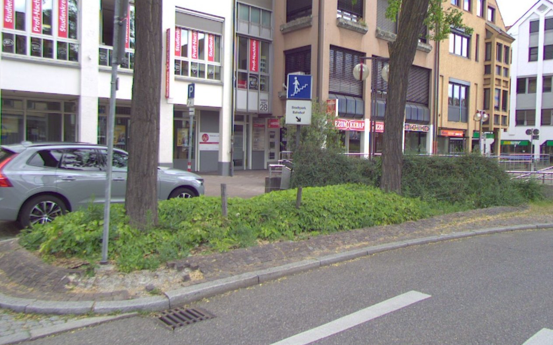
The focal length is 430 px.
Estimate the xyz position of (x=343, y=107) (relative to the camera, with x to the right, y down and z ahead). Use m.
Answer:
(3.37, -3.18, 21.77)

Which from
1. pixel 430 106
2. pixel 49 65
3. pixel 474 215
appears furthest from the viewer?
pixel 430 106

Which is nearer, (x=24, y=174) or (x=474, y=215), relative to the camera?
(x=24, y=174)

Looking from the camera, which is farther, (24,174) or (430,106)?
(430,106)

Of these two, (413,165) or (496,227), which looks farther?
(413,165)

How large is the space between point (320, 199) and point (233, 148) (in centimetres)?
1273

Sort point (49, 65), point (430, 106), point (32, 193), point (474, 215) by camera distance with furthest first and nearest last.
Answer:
1. point (430, 106)
2. point (49, 65)
3. point (474, 215)
4. point (32, 193)

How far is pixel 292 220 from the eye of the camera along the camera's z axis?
7.15m

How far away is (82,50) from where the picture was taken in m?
16.1

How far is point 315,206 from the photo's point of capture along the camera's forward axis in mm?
7808

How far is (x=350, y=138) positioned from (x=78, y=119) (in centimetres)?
1531

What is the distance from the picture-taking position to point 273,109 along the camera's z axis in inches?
930

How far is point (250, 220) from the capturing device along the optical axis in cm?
699

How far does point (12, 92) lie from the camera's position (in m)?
16.1

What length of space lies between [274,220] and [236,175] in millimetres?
13513

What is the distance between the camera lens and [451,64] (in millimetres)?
28154

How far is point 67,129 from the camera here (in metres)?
19.4

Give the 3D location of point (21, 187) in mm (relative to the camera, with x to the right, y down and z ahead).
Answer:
(-4491, 253, 7700)

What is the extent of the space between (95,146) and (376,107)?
7891 millimetres

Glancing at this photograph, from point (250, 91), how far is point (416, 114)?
10.4 meters

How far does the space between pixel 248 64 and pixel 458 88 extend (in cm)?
1718

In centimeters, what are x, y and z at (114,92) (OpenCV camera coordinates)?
(-187, -90, 501)

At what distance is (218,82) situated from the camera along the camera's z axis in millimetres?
19923
